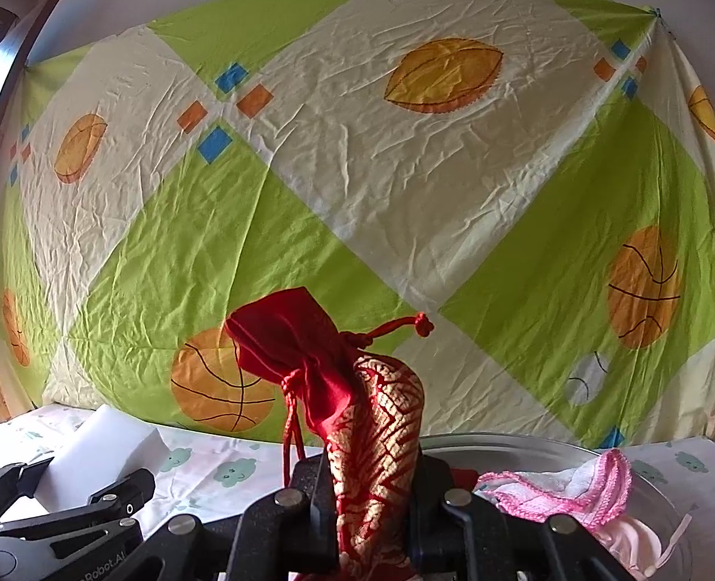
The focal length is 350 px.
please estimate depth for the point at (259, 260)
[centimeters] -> Looking through the camera, the point at (259, 260) is about 38 cm away.
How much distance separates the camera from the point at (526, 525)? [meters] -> The camera sees the point at (526, 525) at a depth of 0.07 m.
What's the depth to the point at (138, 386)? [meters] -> Relative to the camera, the point at (138, 386) sits at a depth of 0.41 m.
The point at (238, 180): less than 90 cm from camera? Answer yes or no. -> Yes
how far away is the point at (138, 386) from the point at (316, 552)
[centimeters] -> The distance of the point at (316, 552) from the point at (138, 386) is about 47 cm.
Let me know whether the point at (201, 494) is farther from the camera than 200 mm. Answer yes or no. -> Yes
